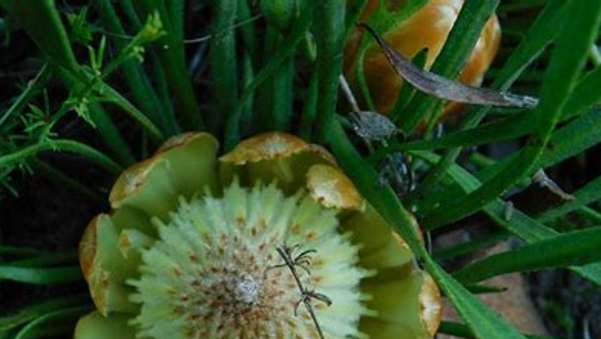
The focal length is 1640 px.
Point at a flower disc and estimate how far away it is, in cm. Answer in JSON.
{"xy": [247, 298], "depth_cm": 34.3}
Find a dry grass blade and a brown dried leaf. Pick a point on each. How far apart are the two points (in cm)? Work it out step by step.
Dry grass blade: at (448, 85), depth ~ 32.7 cm
Brown dried leaf: at (373, 125), depth ~ 34.5 cm
Difference in the image plane ~ 1.5 cm
Depth difference = 34.5 - 32.7 = 1.8 cm
Total distance = sqrt(difference in the image plane**2 + depth difference**2) = sqrt(1.5**2 + 1.8**2) = 2.3 cm
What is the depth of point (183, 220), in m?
0.362
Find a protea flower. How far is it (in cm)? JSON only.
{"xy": [243, 309], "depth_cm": 34.6}
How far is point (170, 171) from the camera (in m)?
0.365
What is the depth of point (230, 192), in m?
0.362
